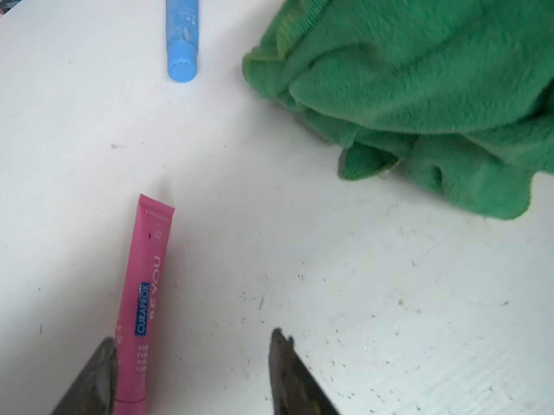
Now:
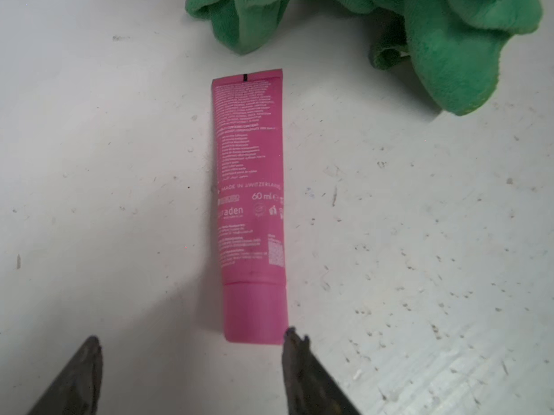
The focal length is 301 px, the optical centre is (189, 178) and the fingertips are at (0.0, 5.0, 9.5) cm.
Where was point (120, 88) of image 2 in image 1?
[115, 192]
